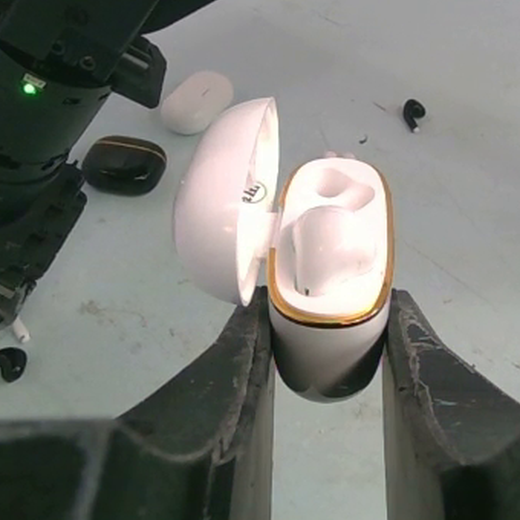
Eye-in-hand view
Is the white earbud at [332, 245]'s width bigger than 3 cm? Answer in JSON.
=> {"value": false}
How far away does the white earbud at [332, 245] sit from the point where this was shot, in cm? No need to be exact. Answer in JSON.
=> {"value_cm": 11}
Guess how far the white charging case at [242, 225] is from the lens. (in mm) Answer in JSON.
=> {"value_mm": 108}
